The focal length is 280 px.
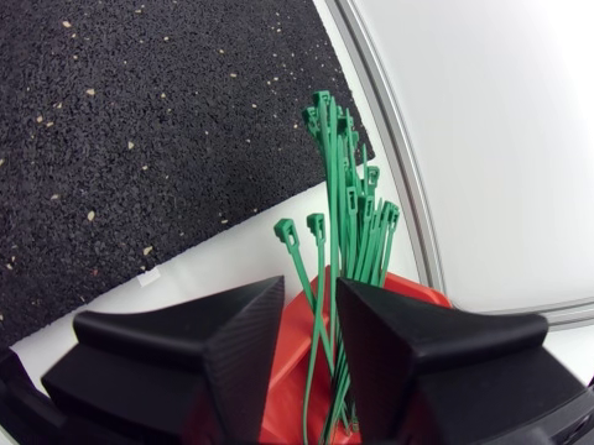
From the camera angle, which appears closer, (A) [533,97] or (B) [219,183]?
(B) [219,183]

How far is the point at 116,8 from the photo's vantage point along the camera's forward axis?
4.78 inches

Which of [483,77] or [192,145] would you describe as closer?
[192,145]

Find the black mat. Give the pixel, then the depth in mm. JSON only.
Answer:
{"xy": [115, 124], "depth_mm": 131}

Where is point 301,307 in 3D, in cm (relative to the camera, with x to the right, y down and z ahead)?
(0.2, 5.0, 16.2)

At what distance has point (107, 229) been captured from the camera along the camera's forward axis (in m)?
0.125

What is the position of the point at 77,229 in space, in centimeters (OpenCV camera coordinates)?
(-11.3, 0.5, 11.2)

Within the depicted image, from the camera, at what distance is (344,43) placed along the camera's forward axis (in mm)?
394

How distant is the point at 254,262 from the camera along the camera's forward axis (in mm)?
212

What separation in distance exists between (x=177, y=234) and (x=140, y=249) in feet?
0.084

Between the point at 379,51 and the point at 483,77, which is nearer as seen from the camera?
the point at 483,77

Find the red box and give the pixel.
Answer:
(274, 392)

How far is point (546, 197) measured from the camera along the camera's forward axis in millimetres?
326

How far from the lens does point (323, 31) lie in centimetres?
31.9

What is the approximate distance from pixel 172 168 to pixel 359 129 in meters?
0.255

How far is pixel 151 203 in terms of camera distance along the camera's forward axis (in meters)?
0.146

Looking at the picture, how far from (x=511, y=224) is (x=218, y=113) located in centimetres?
47.5

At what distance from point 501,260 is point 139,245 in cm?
53.6

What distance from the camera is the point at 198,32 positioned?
6.92 inches
